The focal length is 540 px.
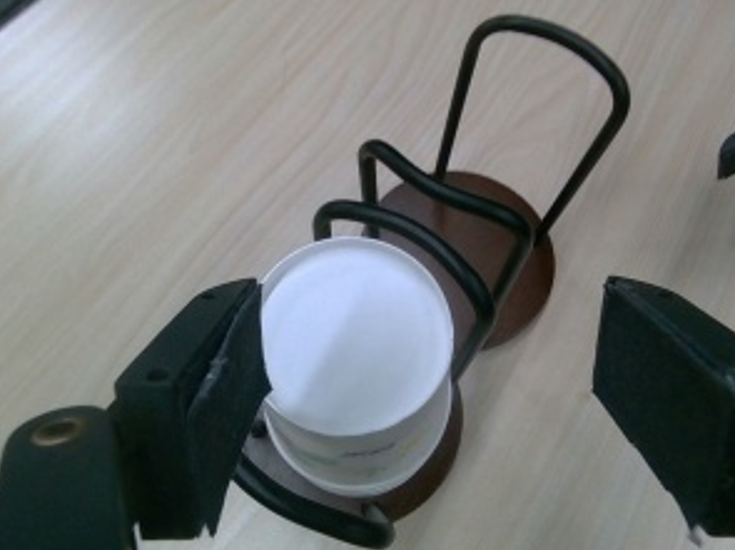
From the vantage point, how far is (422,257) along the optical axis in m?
0.29

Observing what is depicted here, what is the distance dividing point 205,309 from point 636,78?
369mm

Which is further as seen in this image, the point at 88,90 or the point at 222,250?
the point at 88,90

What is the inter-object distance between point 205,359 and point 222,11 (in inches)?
14.76

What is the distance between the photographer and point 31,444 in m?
0.06

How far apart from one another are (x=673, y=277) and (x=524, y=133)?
125 mm

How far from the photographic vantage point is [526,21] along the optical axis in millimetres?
206

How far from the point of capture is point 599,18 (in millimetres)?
382

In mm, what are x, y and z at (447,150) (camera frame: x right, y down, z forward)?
(42, -65, 282)

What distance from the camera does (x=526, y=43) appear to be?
373 mm

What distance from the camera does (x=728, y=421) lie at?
0.219ft

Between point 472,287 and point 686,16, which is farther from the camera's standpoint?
point 686,16

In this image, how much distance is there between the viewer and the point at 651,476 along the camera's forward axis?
0.26m

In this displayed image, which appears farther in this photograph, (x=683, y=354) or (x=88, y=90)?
(x=88, y=90)

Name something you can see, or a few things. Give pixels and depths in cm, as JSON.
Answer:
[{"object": "cups", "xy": [355, 347], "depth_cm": 15.0}]

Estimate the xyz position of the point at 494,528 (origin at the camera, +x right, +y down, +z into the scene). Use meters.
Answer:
(0.059, 0.119, 0.249)

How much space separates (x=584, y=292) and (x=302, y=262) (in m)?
0.20

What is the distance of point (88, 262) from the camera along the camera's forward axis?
0.30m
